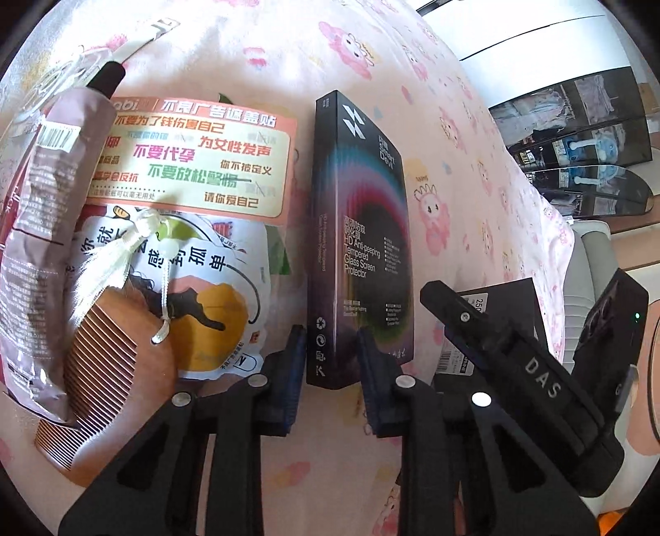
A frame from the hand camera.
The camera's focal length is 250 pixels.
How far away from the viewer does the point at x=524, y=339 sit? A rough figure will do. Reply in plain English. Estimated at 8 cm.
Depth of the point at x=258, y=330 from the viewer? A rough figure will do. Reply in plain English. I'd estimate 9 cm.
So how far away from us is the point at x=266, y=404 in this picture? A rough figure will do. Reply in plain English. Around 7 cm.
